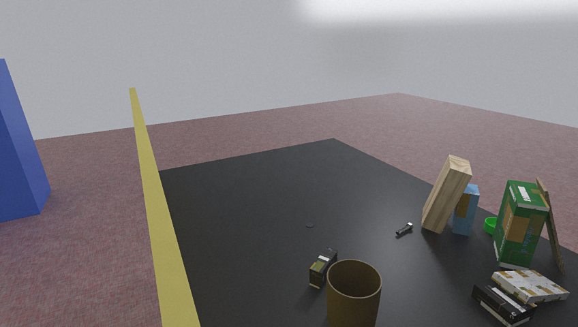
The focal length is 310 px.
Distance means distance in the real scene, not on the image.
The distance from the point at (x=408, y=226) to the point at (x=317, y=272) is 312 millimeters.
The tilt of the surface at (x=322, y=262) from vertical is 89°.
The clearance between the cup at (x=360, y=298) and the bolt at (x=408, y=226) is 245 millimeters.
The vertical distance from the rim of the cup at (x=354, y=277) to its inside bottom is 93 millimeters.
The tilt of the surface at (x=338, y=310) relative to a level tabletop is 89°.
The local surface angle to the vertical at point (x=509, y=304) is 90°.
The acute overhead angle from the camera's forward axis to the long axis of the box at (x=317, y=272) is 32°.
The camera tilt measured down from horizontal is 23°.
